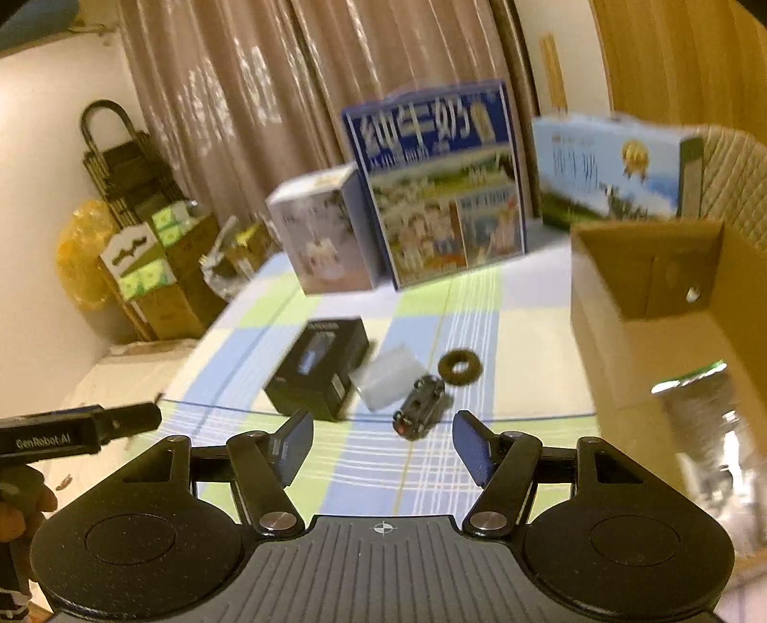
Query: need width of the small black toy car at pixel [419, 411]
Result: 3.9cm
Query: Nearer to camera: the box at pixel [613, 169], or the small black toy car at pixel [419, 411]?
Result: The small black toy car
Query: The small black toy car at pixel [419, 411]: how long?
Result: 7.0cm
